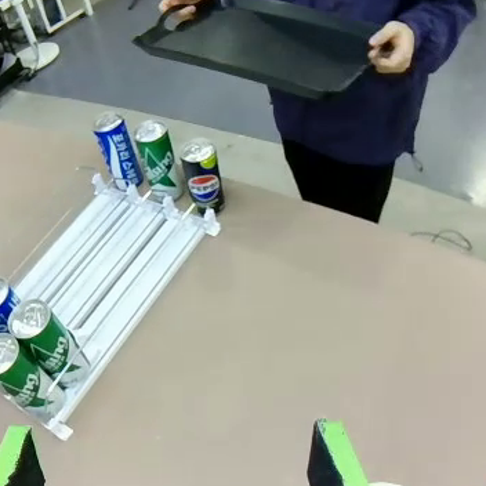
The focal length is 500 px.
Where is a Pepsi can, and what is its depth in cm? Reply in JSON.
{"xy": [199, 156], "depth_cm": 68.9}
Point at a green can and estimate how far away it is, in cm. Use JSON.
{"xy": [33, 325], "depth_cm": 53.1}
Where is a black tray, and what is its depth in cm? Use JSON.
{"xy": [303, 50], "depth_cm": 67.1}
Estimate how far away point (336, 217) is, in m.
0.718
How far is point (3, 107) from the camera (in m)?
2.842
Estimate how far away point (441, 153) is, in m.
1.967
